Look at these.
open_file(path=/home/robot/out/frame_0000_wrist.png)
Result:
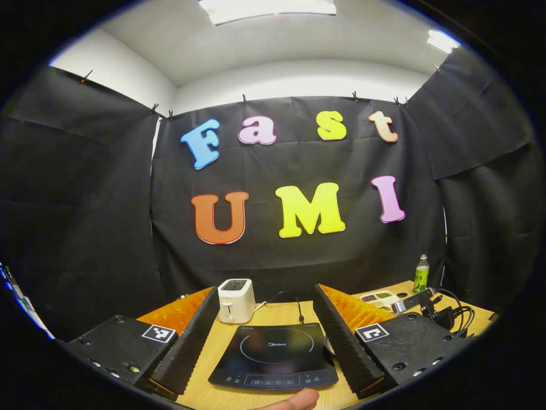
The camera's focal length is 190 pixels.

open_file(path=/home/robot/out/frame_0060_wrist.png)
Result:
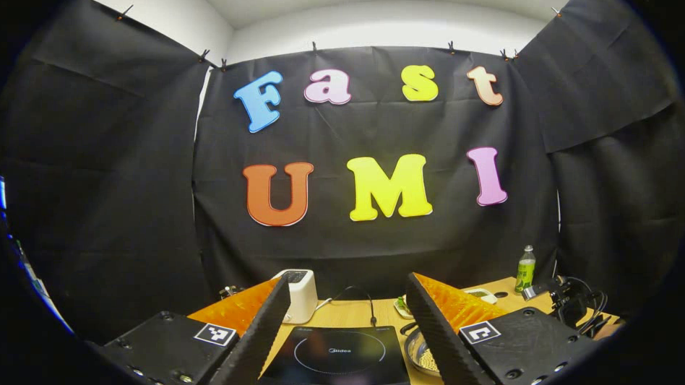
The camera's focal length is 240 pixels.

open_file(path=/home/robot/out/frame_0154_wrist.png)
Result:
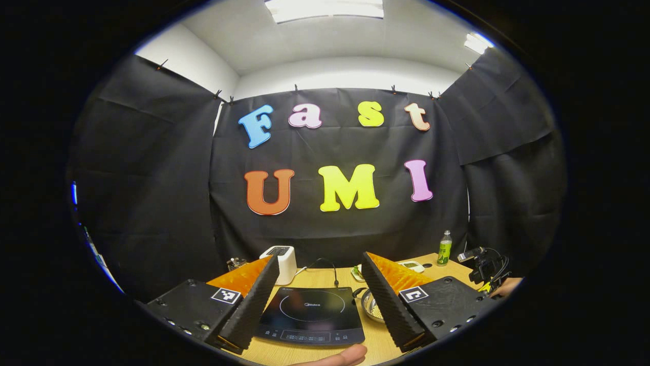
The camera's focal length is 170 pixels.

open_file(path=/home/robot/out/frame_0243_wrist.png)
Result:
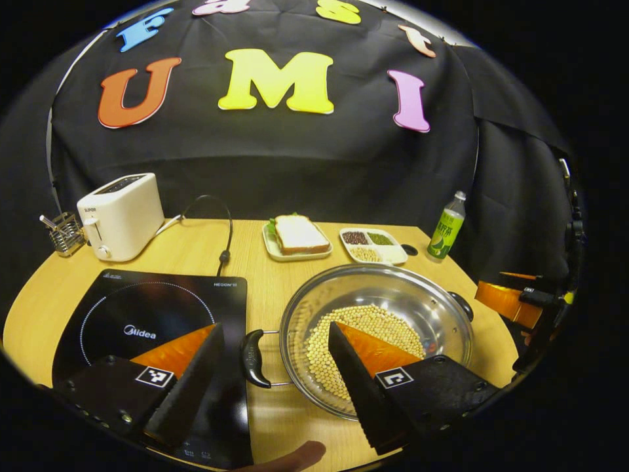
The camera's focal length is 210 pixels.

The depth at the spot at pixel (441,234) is 0.47m.
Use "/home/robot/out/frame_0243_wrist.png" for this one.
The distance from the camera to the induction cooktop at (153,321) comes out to 0.19m.
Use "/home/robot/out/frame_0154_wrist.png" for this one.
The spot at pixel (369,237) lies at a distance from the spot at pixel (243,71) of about 3.02m.
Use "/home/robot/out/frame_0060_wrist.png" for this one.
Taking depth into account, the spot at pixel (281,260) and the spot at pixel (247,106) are 0.88m apart.
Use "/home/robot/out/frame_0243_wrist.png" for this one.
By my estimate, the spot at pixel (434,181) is 0.74m from the camera.
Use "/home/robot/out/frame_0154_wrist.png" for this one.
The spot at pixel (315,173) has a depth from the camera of 1.00m.
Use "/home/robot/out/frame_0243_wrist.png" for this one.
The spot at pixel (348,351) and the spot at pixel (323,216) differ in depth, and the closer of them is the spot at pixel (348,351).
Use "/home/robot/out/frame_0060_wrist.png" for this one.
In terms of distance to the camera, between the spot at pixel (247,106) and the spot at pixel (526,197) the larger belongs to the spot at pixel (247,106).
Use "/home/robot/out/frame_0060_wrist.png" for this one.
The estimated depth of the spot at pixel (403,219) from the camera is 0.94m.
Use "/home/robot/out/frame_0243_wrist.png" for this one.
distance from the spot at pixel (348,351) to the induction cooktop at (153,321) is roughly 0.24m
